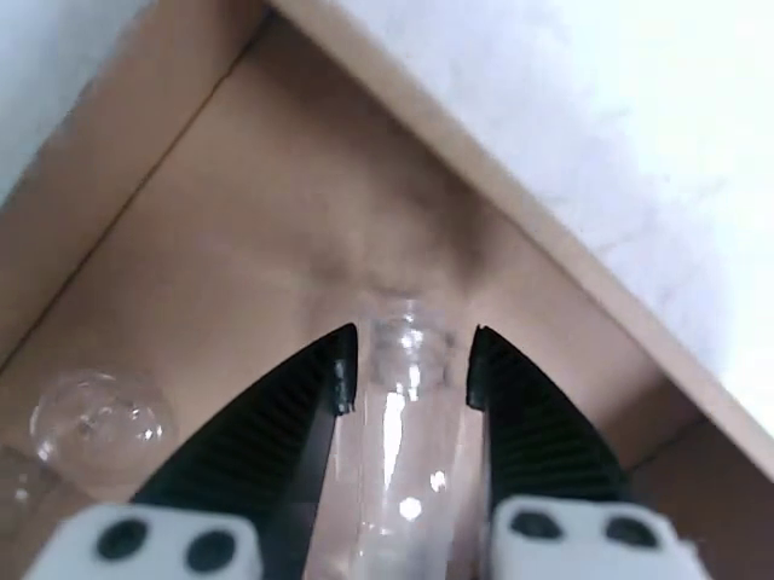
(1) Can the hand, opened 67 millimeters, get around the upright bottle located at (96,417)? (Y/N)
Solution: Y
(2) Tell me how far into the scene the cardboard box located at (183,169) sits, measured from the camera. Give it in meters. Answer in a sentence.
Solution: In camera coordinates, the cardboard box located at (183,169) has a depth of 0.135 meters.
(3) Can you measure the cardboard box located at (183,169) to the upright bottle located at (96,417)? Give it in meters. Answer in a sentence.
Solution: distance from the cardboard box located at (183,169) to the upright bottle located at (96,417) is roughly 0.077 meters
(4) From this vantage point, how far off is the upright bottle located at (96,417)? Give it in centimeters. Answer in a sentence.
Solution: The upright bottle located at (96,417) is at a depth of 15.6 centimeters.
